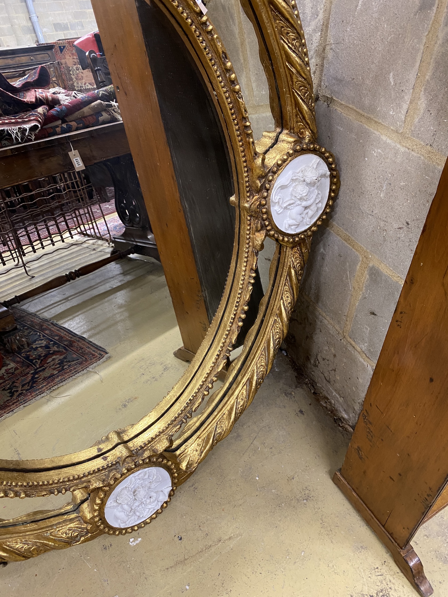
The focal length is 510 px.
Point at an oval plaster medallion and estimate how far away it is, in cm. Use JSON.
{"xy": [300, 193], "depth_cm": 85.8}
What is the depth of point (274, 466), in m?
1.06
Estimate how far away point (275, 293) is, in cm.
96.8
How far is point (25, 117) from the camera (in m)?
0.75
